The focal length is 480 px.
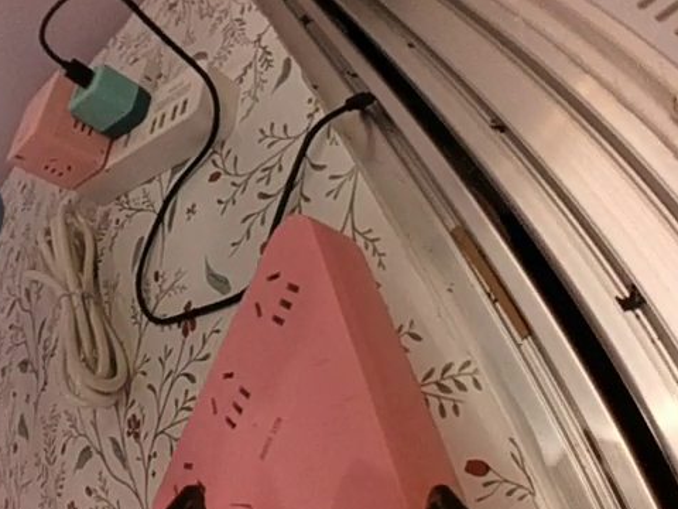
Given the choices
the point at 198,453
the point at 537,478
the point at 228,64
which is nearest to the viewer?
the point at 537,478

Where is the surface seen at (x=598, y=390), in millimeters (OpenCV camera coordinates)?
(88, 46, 144)

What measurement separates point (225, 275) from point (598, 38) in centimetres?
21.0

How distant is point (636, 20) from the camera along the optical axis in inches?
6.30

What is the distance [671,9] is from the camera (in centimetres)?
15.2

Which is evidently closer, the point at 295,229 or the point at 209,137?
the point at 295,229

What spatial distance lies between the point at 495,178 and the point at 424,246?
1.66 inches

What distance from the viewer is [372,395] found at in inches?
5.10

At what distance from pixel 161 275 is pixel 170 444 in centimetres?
10.3

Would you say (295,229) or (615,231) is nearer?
(615,231)

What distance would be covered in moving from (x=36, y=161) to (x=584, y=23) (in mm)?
347

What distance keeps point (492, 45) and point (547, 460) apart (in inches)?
6.82

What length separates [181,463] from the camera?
0.175 meters

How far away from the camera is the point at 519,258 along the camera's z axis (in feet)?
0.594

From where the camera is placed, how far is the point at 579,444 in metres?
0.138

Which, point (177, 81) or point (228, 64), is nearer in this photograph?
point (177, 81)

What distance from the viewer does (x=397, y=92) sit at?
0.817 feet

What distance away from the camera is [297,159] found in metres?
0.228

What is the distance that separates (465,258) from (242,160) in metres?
0.143

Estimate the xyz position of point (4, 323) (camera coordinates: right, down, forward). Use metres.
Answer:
(-0.357, 0.073, 0.427)

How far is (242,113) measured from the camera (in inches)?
11.36

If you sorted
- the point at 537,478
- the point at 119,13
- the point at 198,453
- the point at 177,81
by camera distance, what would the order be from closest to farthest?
the point at 537,478, the point at 198,453, the point at 177,81, the point at 119,13

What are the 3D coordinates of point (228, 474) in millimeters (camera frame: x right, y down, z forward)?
(-38, 77, 154)
